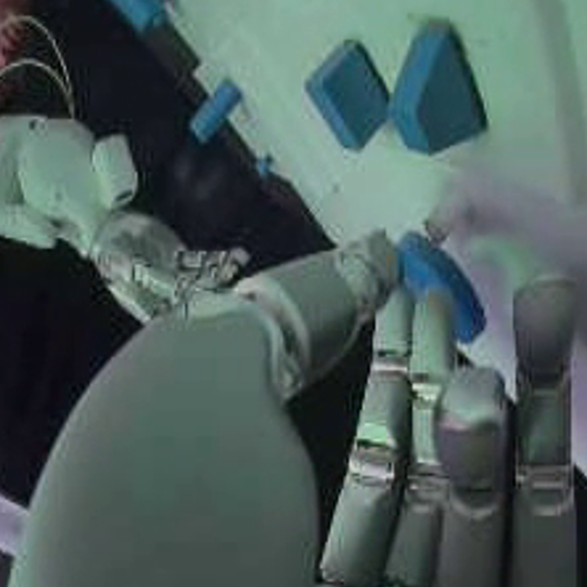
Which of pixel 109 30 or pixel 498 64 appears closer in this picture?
pixel 498 64

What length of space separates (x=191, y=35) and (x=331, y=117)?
23.1 cm

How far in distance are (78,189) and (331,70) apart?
0.33 m

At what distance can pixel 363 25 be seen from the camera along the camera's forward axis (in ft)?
0.29

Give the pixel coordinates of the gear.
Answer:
(440, 278)

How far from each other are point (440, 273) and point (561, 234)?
0.259 ft

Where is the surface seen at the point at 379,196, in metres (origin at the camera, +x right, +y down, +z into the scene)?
(0.046, -0.043, 0.191)

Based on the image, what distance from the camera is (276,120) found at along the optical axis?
229 mm

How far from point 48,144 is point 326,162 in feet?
0.97

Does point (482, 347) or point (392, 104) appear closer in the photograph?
point (392, 104)

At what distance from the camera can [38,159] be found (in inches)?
12.26

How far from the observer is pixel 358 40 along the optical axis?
0.321ft

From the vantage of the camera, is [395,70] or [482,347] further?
[482,347]

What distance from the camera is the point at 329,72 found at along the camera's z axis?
0.10 metres

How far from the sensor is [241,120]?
281 millimetres

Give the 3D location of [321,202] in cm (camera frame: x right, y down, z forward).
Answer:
(2.3, -6.2, 30.5)

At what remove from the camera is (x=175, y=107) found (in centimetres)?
58.2

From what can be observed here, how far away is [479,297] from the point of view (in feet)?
0.52
